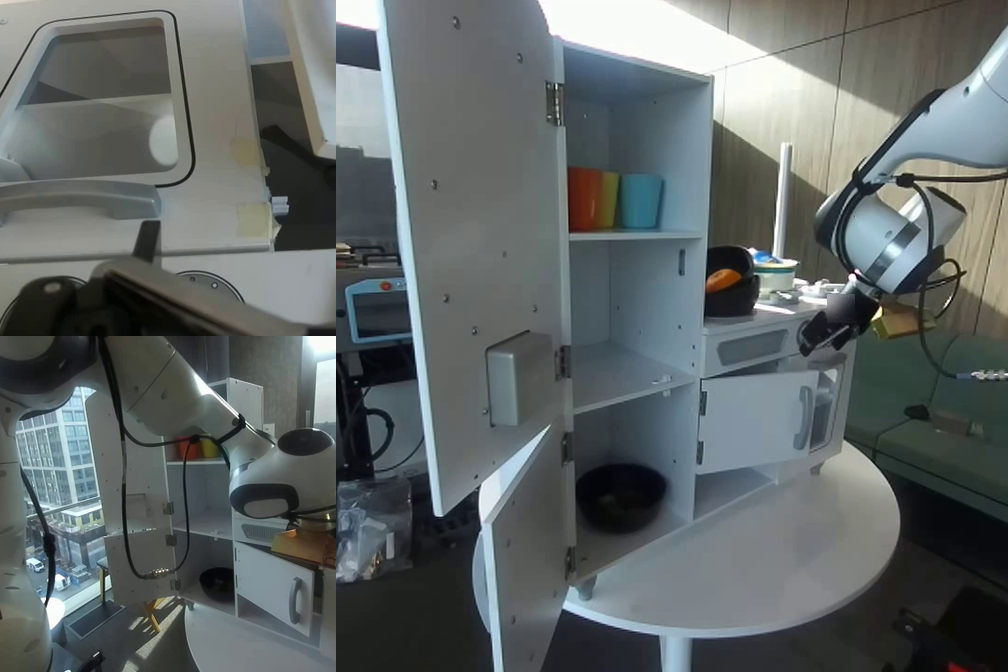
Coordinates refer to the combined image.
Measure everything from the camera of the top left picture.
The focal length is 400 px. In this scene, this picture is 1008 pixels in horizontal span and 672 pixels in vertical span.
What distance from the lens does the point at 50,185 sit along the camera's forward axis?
23.5cm

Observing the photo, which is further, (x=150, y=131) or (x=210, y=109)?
(x=150, y=131)

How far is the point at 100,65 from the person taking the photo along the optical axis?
16.60 inches

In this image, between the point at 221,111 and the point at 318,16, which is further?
the point at 221,111

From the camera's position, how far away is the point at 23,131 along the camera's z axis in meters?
0.366

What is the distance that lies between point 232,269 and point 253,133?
0.328 feet

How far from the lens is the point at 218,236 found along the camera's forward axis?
0.226 metres

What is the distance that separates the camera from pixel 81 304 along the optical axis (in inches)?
4.47

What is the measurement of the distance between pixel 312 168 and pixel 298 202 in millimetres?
71

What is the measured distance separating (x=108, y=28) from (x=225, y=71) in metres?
0.140

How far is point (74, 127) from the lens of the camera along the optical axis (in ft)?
1.172

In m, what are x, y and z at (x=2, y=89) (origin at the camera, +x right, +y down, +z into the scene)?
(-0.137, -0.066, 0.345)

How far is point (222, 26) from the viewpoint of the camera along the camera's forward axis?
35.3cm

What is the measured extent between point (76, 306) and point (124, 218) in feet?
0.426

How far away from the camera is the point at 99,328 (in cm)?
11.4

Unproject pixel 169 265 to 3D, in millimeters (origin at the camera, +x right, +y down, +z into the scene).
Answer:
(1, 54, 219)

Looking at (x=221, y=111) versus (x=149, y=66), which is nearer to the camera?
(x=221, y=111)

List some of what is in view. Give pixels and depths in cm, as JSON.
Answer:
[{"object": "grey oven handle", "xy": [56, 196], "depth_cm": 23.0}, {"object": "white oven door", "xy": [219, 102], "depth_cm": 29.3}]
